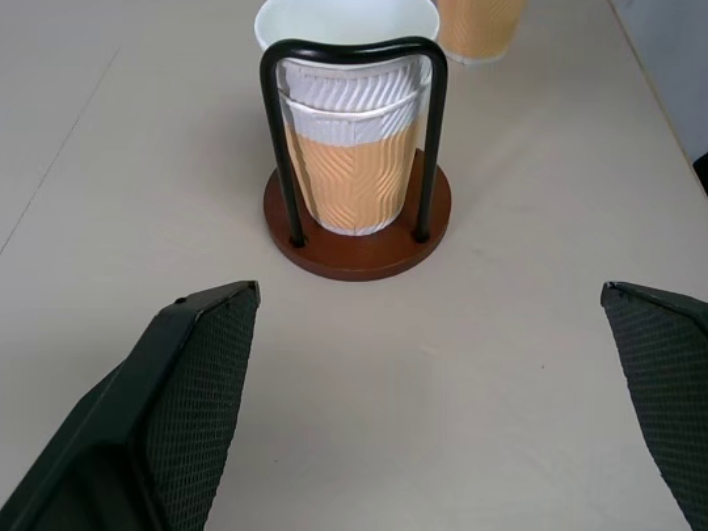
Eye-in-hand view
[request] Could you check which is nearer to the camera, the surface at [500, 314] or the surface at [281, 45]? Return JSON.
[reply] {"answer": "surface at [281, 45]"}
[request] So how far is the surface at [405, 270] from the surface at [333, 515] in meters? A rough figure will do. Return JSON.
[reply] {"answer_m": 0.12}
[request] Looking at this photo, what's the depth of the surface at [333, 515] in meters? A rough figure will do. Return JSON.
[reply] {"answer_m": 0.20}
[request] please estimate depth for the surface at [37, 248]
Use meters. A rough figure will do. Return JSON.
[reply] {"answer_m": 0.28}
